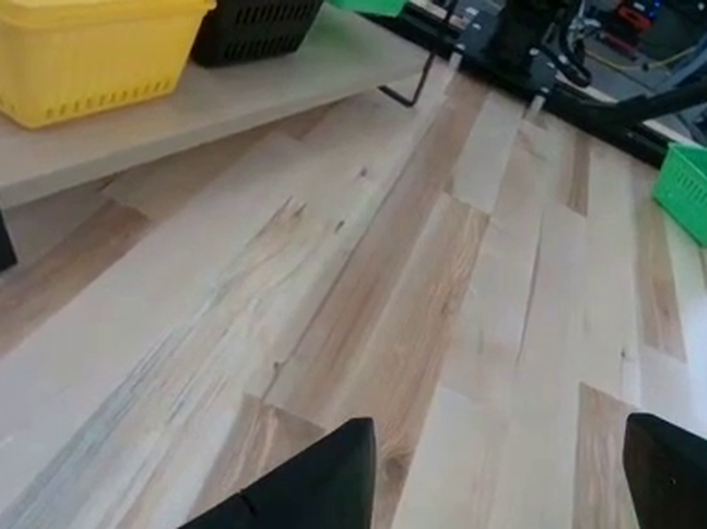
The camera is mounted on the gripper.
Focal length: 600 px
**Question:** If I want the fingers aimed exactly at the black basket at (256, 28), how do I shift them without going forward? Use a full sentence.
**Answer:** The planar move that aligns the end effector with the black basket at (256, 28) is 12.9 centimetres left and 11.1 centimetres up.

**Question:** Is the yellow basket at (62, 58) on the gripper's right or left side? Use a full sentence.
**Answer:** To center on the yellow basket at (62, 58), the arm must translate left.

**Question:** Figure out whether the wooden board at (350, 58) lies left or right of the hand. Use a full sentence.
**Answer:** To bring the tool in line with the wooden board at (350, 58), nudge it left.

**Question:** The yellow basket at (62, 58) — how far ahead of the fingertips along the approach axis? Use a full sentence.
**Answer:** Ignoring sideways offset, the yellow basket at (62, 58) is ahead of the fingertips along the tool axis by 18.1 centimetres.

**Question:** Advance the TCP 20 centimetres along its approach direction: would it remain short of the black basket at (256, 28)? Yes or no?
**Answer:** Yes.

**Question:** I need the approach-axis distance from the fingertips to the wooden board at (350, 58). Use a full sentence.
**Answer:** The wooden board at (350, 58) lies ahead of the gripper tips, along the gripper axis, by 42.8 centimetres.

